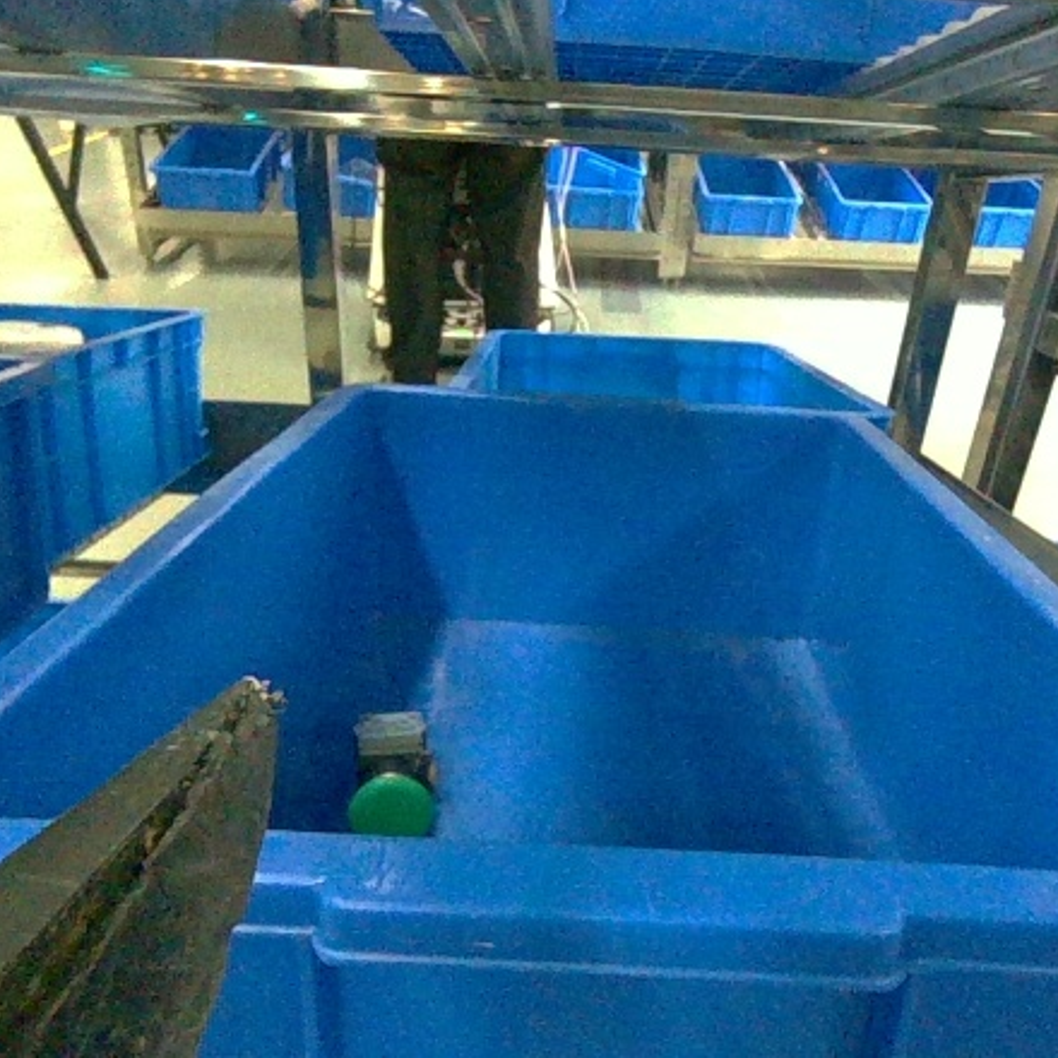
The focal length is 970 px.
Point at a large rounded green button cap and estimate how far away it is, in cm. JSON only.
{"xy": [390, 806], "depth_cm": 46.4}
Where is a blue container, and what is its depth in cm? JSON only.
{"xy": [513, 361], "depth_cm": 104.5}
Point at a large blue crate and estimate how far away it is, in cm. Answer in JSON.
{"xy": [717, 794], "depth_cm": 53.1}
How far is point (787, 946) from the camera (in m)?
0.19
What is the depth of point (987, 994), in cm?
20.4
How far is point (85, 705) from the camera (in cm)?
28.9
